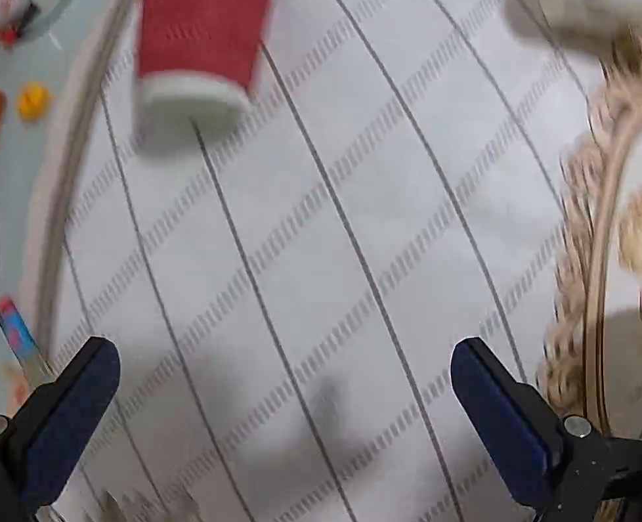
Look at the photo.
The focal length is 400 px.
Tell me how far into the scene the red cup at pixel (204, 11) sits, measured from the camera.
8.0 inches.
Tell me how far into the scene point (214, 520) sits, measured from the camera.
9.5 inches.
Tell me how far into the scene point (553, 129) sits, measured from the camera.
8.9 inches.
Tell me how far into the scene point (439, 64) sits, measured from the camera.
9.5 inches.
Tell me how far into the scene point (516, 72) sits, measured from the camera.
9.1 inches.
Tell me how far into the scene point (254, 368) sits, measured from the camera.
9.7 inches.
